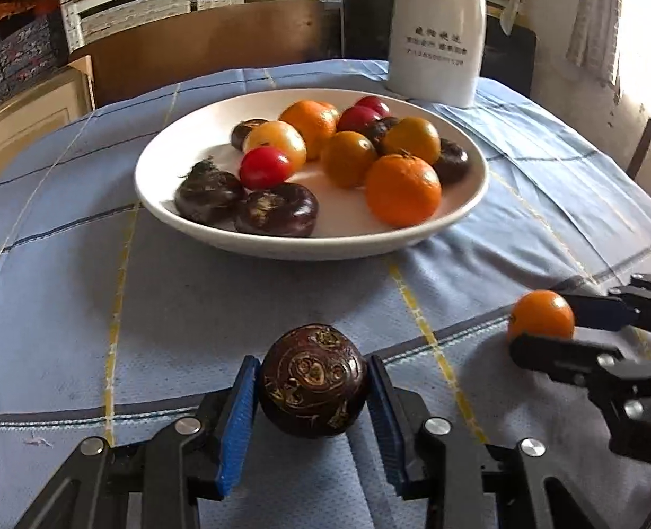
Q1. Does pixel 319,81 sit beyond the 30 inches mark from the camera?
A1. no

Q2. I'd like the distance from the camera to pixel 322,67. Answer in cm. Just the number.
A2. 52.0

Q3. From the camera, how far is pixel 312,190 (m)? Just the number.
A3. 0.221

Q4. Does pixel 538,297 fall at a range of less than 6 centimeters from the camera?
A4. no

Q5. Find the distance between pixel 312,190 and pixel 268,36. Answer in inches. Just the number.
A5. 40.2

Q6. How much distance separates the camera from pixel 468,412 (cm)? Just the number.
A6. 12.3

